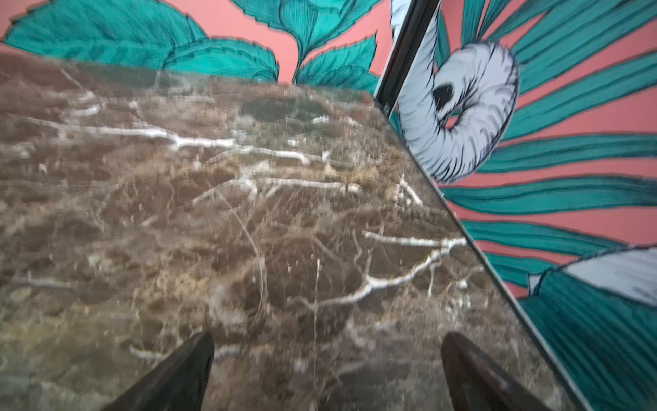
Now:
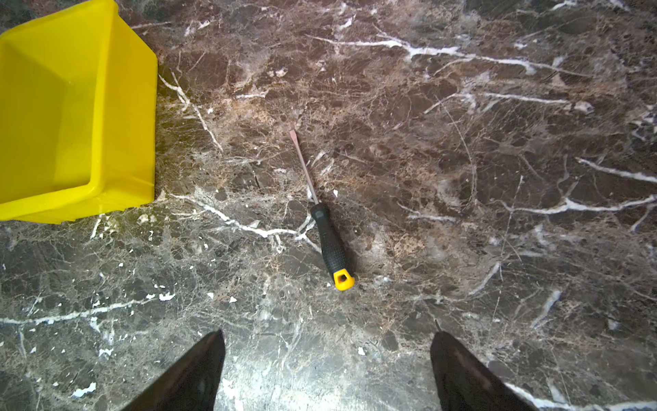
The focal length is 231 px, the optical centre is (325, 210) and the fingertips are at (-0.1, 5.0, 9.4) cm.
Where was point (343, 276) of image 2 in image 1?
out of view
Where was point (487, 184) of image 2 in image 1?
[280, 279]
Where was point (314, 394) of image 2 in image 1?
out of view
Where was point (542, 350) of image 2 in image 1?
out of view
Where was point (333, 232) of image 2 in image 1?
out of view
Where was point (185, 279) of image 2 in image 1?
out of view
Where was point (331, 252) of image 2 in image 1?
out of view
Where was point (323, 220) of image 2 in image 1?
out of view
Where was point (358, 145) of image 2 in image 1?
[63, 257]
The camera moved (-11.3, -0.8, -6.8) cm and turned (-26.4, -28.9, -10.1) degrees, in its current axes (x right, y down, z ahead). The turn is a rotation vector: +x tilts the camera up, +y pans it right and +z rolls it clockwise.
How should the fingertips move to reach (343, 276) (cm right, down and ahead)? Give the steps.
In image 1: out of view, so can't triangulate
Depth ≈ 22.9 cm
Right of the camera ≈ 1.8 cm
Down from the camera ≈ 6.2 cm
Offset = (right, down, depth) − fingertips = (1.8, 6.2, 22.9) − (-0.1, 5.0, 9.4) = (1.9, 1.2, 13.5) cm
Between the fingers? no
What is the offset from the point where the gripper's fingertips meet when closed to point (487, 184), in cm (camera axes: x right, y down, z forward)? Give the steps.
In image 1: (280, 279)
Lens distortion: small
Without the rotation = (280, 279) rotated by (26.4, 28.9, 10.1) degrees = (399, 171)
Shift in x = 399 − 487 = -88 px
Pixels from centre = 399 − 325 = 74 px
Depth = (focal length × move right − pixels from centre × move ahead) ÷ shift = (231 × (-11.3) − 74 × (-6.8)) ÷ (-88) = (-2610.3 − (-503.2)) ÷ (-88) = -2107.1 ÷ (-88) = 23.9 cm
Right of the camera ≈ 16.7 cm
Down from the camera ≈ -2.5 cm
Offset = (right, down, depth) − fingertips = (16.7, -2.5, 23.9) − (-0.1, 5.0, 9.4) = (16.8, -7.5, 14.5) cm
Between the fingers? no
